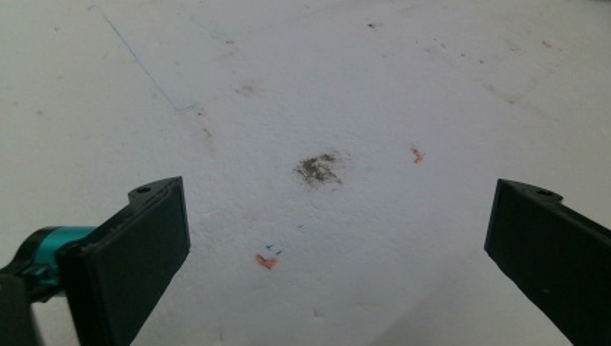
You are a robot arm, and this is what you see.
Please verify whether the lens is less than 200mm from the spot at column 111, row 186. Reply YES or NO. YES
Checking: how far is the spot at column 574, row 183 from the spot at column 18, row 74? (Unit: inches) 12.8
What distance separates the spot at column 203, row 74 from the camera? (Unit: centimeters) 19.9
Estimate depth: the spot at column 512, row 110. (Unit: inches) 7.9
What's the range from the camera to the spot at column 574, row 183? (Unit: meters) 0.167
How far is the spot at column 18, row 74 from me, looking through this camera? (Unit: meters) 0.186
